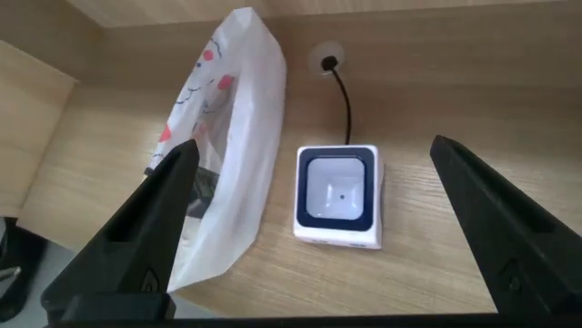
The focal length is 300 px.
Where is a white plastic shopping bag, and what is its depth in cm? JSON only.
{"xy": [238, 128], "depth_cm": 37.3}
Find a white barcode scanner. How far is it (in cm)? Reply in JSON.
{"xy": [339, 196], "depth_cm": 32.4}
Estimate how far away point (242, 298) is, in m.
0.385
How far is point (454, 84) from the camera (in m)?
0.377
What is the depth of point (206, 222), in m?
0.361
